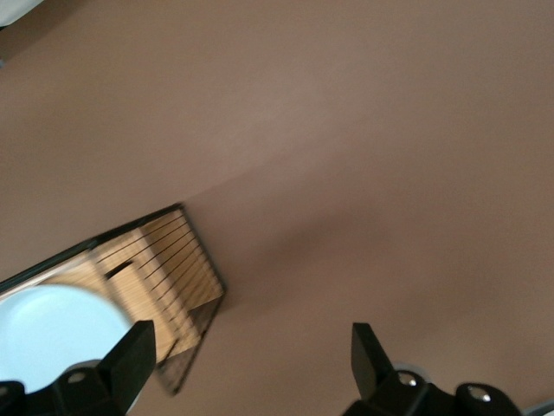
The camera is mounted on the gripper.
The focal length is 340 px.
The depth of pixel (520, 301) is 0.523 m.
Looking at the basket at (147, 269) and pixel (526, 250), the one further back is pixel (526, 250).
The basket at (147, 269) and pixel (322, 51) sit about 0.377 m from each other.
